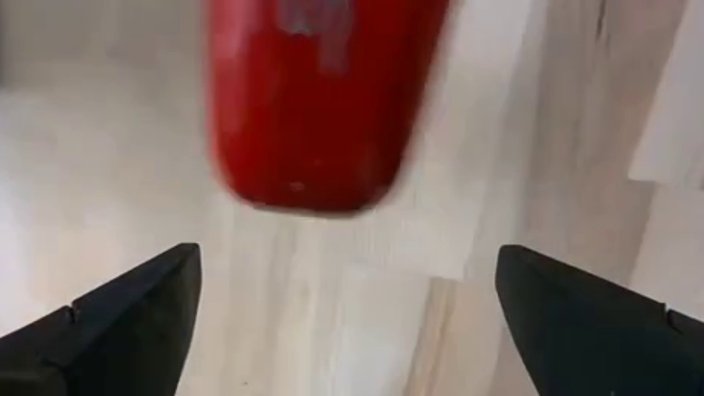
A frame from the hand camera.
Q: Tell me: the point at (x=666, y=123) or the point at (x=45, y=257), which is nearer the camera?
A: point at (x=666, y=123)
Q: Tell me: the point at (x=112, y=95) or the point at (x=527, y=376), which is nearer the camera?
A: point at (x=112, y=95)
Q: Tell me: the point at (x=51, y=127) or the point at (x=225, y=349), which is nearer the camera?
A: point at (x=51, y=127)
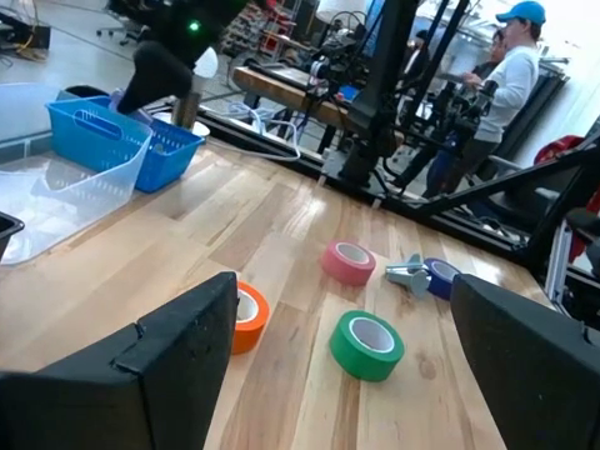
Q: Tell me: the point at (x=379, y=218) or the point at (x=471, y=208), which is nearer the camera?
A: point at (x=379, y=218)
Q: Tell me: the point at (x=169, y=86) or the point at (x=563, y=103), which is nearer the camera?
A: point at (x=169, y=86)
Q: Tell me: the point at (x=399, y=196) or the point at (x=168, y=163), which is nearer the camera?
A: point at (x=168, y=163)
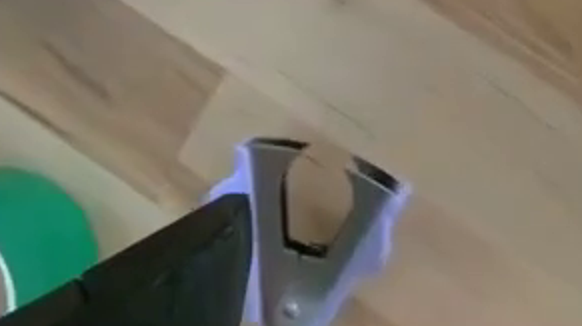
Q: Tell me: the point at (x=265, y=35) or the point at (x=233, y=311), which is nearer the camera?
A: point at (x=233, y=311)
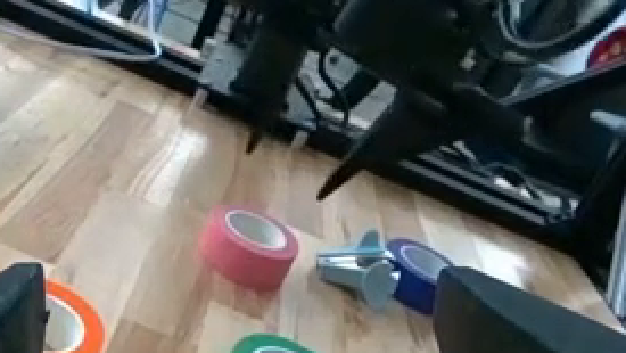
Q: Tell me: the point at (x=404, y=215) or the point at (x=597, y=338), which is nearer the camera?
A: point at (x=597, y=338)
